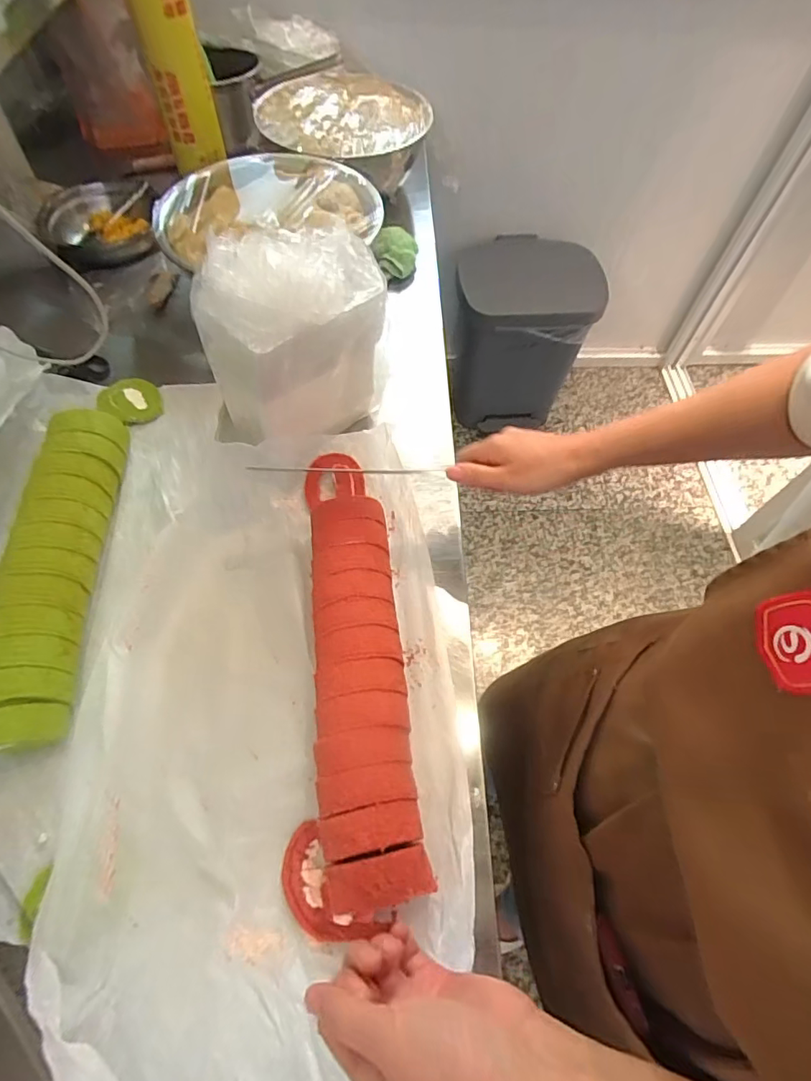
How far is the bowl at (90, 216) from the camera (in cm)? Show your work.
Edges: (36, 225), (150, 225)
Real span ≈ 18.4 cm
Apparent span = 150 - 36 = 114 px
Focal length ≈ 510 px
Depth = focal length * real span / apparent span = 510 * 18.4 / 114 = 82.3 cm
